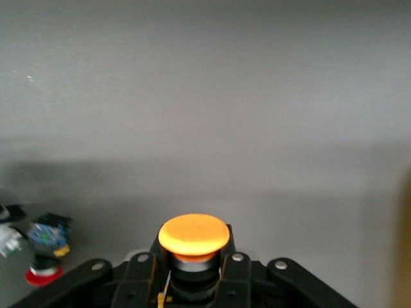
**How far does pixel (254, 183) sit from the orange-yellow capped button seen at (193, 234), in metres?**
The distance is about 0.171 metres.

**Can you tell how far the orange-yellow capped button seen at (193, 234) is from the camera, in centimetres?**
Roughly 13.8 centimetres from the viewpoint.

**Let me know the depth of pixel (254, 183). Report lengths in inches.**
11.7 inches or so.

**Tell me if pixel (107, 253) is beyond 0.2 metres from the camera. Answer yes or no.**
yes

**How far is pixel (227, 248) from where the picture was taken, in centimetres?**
Somewhere near 13.0 centimetres.

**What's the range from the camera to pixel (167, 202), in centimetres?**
Estimated at 30.6 centimetres.

